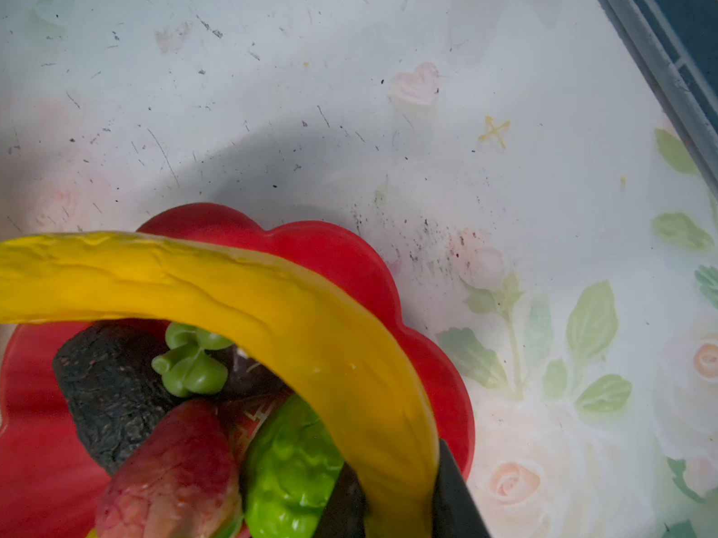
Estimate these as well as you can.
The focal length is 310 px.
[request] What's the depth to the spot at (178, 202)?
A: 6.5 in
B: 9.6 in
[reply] B
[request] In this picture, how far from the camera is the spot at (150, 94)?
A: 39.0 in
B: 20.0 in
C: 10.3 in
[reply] C
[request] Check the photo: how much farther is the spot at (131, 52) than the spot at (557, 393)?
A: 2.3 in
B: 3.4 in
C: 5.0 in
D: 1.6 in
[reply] B
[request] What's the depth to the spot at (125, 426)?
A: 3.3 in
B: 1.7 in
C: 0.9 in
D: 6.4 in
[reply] D
